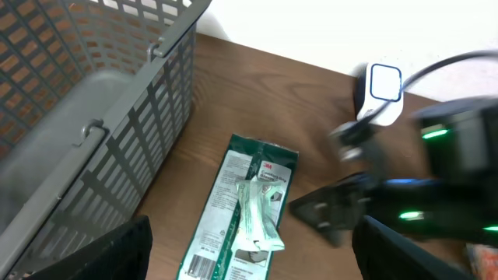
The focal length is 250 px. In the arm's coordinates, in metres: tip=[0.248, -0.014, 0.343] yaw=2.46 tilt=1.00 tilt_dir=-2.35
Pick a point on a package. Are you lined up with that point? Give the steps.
Package: pixel (254, 158)
Going straight down, the gripper lands at: (215, 275)
Offset right in the picture ≈ 0.062 m
Offset up in the picture ≈ 0.205 m
Picture right, in the arm's axes = (cos(yaw), sin(yaw)) = (cos(2.46), sin(2.46)) = (-0.777, 0.630)
Picture up, in the arm's axes = (-sin(yaw), cos(yaw)) = (-0.630, -0.777)
Move = offset right × picture right + offset up × picture up = 0.062 × (-0.777, 0.630) + 0.205 × (-0.630, -0.777) = (-0.177, -0.120) m
New position = tip + move = (0.248, -0.014) + (-0.177, -0.120) = (0.071, -0.134) m
Distance to move = √((-0.177)² + (-0.120)²) = 0.214 m
Lined up (within 0.02 m)? 0.214 ≥ 0.02, so no
